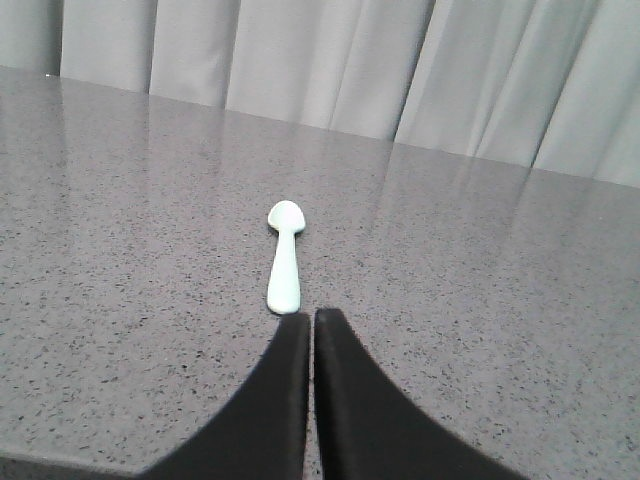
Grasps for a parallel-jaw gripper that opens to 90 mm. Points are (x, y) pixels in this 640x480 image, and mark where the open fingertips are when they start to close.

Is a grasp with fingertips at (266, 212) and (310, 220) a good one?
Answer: No

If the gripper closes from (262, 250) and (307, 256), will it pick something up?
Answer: Yes

